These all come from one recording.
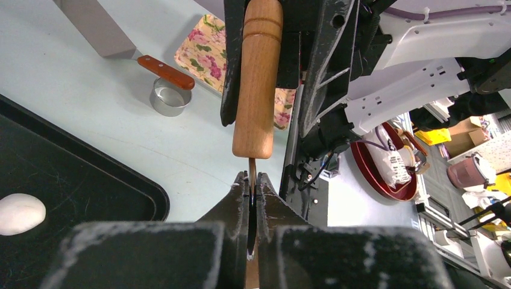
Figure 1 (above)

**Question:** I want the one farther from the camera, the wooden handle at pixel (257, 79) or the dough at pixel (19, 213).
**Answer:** The dough.

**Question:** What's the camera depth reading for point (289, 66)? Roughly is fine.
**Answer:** 9 in.

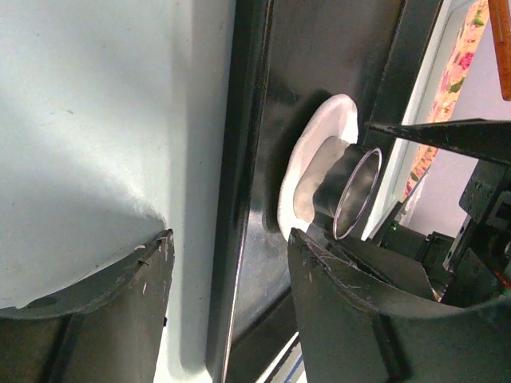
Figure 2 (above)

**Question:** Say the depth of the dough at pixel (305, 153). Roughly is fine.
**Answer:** 9 in.

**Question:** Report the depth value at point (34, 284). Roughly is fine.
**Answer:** 4 in.

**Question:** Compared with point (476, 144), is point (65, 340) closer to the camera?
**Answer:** Yes.

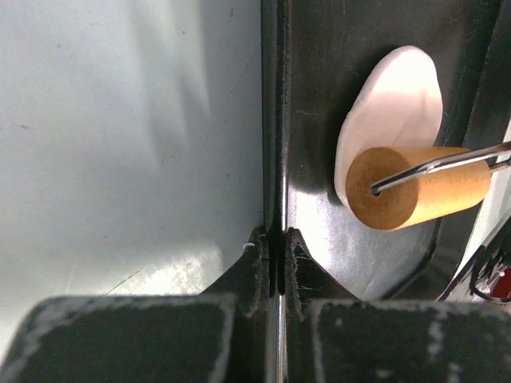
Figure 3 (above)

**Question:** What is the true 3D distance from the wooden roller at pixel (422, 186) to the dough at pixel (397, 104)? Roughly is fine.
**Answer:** 2 in.

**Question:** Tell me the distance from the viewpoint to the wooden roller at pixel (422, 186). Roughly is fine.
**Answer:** 6 in.

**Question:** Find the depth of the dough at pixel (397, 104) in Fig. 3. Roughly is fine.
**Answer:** 7 in.

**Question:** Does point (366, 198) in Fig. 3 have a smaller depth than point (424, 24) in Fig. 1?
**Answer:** Yes.

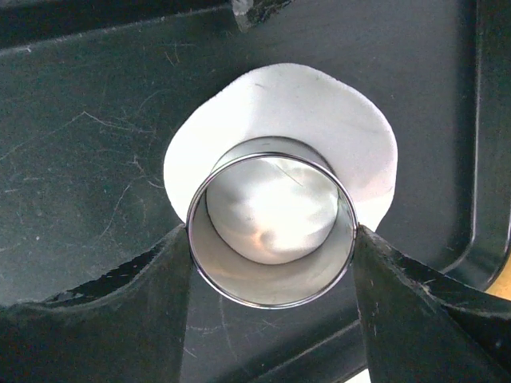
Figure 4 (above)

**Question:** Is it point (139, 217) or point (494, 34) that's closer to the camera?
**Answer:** Point (139, 217).

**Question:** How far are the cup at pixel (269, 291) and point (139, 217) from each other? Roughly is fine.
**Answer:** 3 in.

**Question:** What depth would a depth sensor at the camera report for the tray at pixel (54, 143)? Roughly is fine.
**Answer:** 5 in.

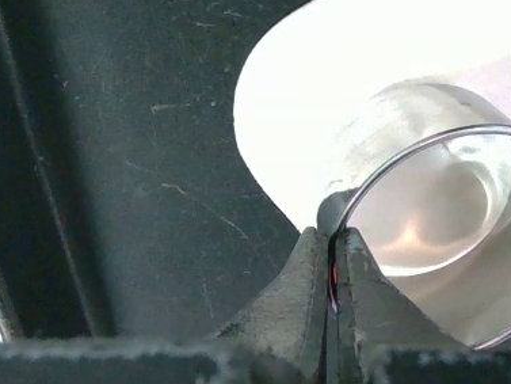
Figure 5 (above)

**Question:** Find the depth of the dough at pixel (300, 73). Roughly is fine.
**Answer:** 6 in.

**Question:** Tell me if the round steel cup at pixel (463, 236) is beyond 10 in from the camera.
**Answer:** No.

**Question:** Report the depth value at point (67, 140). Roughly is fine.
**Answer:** 7 in.

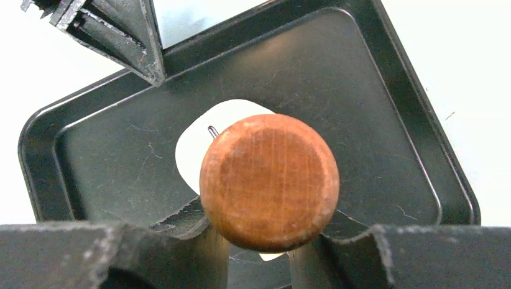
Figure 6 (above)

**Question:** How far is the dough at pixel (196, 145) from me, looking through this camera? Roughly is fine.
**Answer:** 10 in.

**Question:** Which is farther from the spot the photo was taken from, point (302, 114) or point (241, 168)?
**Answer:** Point (302, 114).

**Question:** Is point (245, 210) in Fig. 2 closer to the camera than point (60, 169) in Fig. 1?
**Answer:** Yes.

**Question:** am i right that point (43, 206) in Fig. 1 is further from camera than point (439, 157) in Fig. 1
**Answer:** No.

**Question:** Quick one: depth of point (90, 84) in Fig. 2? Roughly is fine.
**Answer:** 4 in.

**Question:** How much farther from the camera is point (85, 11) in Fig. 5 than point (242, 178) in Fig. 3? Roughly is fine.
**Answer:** 1 in.

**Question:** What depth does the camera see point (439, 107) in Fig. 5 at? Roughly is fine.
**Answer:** 6 in.

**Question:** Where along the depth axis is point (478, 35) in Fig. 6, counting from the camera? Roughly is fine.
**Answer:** 9 in.

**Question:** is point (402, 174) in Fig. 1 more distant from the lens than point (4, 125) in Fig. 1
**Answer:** Yes.

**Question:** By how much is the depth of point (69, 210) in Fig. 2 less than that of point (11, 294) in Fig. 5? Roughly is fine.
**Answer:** 3 in.

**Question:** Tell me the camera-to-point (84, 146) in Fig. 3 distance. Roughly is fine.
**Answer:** 4 in.

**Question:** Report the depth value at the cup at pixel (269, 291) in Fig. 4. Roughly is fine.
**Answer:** 6 in.

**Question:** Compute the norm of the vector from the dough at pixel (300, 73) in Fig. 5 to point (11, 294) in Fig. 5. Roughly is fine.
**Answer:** 4 in.

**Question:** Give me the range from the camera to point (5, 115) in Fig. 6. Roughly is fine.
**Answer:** 11 in.

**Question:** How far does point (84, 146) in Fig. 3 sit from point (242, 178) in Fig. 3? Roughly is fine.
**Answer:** 2 in.

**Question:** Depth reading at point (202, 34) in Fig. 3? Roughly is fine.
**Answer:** 4 in.

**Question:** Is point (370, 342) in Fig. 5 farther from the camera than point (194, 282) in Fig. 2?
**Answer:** No.

